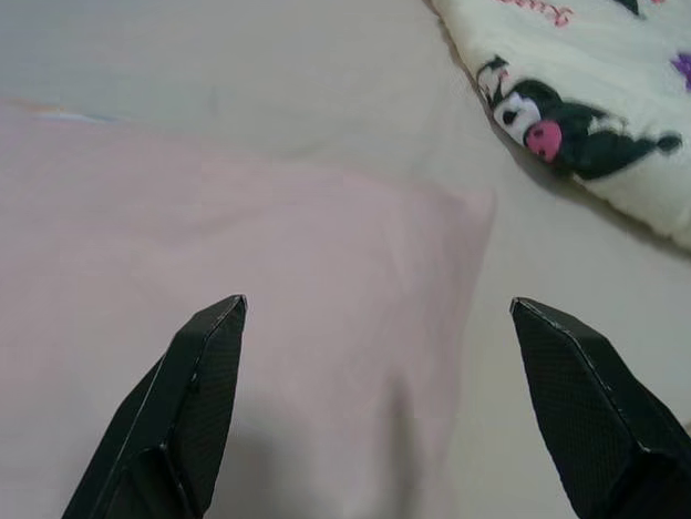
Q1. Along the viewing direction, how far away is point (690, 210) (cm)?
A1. 38.8 centimetres

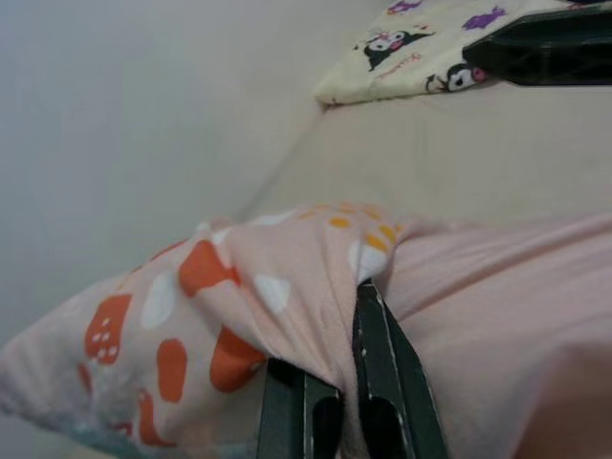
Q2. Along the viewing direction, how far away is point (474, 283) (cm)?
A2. 11.0 centimetres

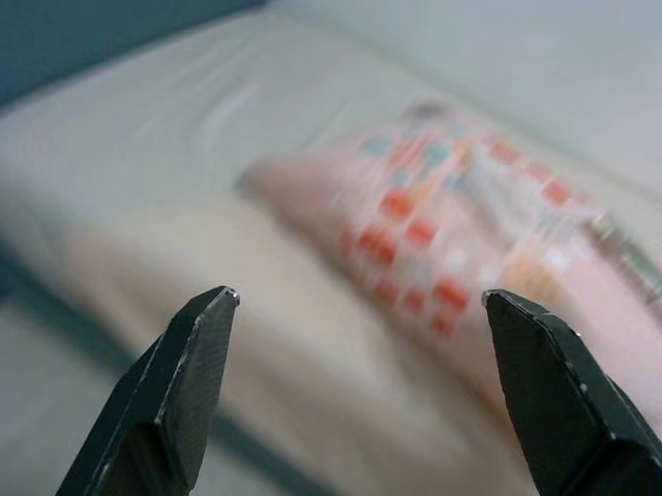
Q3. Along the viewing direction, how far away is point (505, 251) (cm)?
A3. 43.9 centimetres

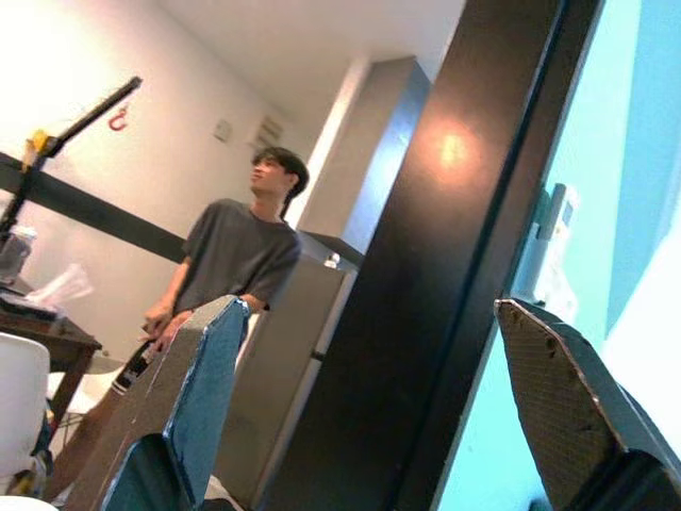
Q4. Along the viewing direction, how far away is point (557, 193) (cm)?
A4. 56.3 centimetres

